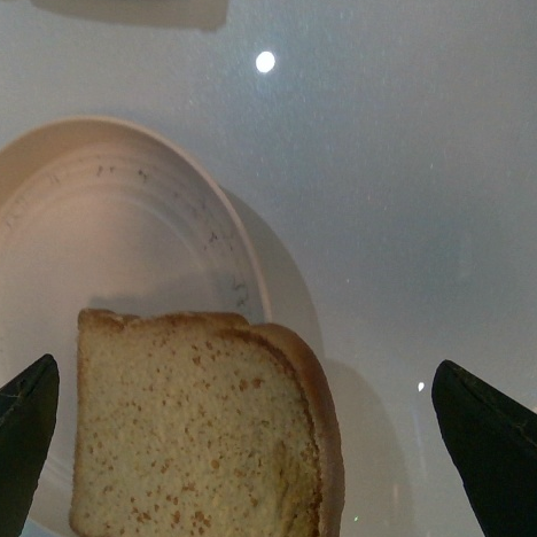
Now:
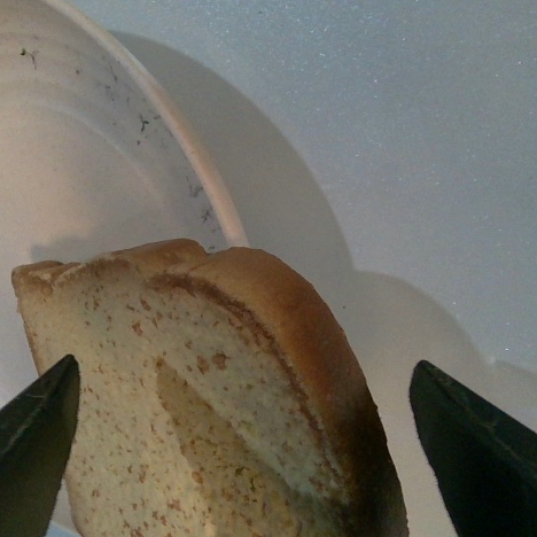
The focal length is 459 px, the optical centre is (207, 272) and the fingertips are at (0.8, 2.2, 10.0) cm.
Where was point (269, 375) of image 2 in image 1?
[288, 391]
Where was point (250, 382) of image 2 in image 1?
[274, 396]
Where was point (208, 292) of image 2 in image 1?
[260, 342]
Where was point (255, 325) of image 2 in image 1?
[286, 362]
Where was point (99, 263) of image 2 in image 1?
[178, 316]
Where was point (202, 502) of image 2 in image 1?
[215, 481]
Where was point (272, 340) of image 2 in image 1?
[294, 371]
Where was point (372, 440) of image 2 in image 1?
[337, 437]
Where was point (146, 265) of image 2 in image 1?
[217, 322]
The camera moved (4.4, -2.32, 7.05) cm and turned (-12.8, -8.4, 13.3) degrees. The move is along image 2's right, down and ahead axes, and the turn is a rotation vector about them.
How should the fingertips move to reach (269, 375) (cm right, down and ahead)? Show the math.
Same point in image 1: (288, 391)
Lens distortion: small
Without the rotation = (288, 391) rotated by (12.8, 8.4, -13.3) degrees = (370, 259)
Disparity in y = 259 - 375 = -116 px
Pixels from centre = 259 - 272 = -13 px
Depth = (focal length * move down - pixels from centre * move ahead) / disparity = (459 * (-2.32) - (-13) * 7.05) / (-116) = (-1064.88 - (-91.65)) / (-116) = -973.23 / (-116) = 8.4 cm
Right of the camera = (x - centre x) * depth / focal length = (269 - 207) * 8.4 / 459 = 1.1 cm
Down from the camera = (y - centre y) * depth / focal length = (375 - 272) * 8.4 / 459 = 1.9 cm
From the fingertips = (right, down, depth) - fingertips = (1.1, 1.9, 8.4) - (0.8, 2.2, 10.0) = (0.3, -0.3, -1.6) cm
Would closing now pinch that exact spot? maybe
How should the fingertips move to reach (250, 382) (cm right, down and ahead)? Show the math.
Same point in image 1: (274, 396)
Lens distortion: small
Without the rotation = (274, 396) rotated by (12.8, 8.4, -13.3) degrees = (357, 267)
Disparity in y = 267 - 382 = -115 px
Pixels from centre = 267 - 272 = -5 px
Depth = (focal length * move down - pixels from centre * move ahead) / disparity = (459 * (-2.32) - (-5) * 7.05) / (-115) = (-1064.88 - (-35.25)) / (-115) = -1029.63 / (-115) = 9.0 cm
Right of the camera = (x - centre x) * depth / focal length = (250 - 207) * 9.0 / 459 = 0.8 cm
Down from the camera = (y - centre y) * depth / focal length = (382 - 272) * 9.0 / 459 = 2.2 cm
From the fingertips = (right, down, depth) - fingertips = (0.8, 2.2, 9.0) - (0.8, 2.2, 10.0) = (0.0, 0.0, -1.0) cm
Would closing now pinch that exact spot? yes
